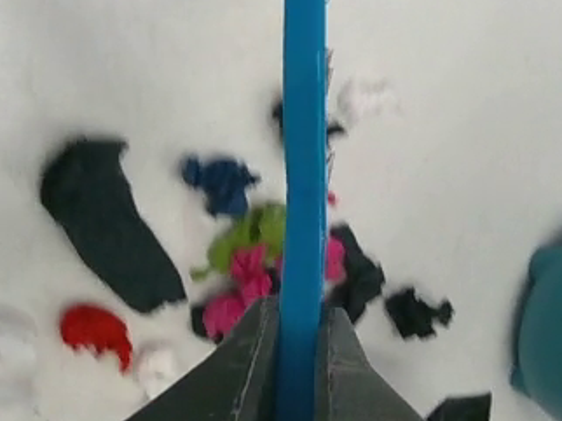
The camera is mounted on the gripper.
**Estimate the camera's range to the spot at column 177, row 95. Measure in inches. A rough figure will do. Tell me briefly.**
15 inches.

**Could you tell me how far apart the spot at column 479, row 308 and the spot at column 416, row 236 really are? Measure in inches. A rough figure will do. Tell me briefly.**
Around 5 inches, point to point.

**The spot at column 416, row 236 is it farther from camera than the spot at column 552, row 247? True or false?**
false

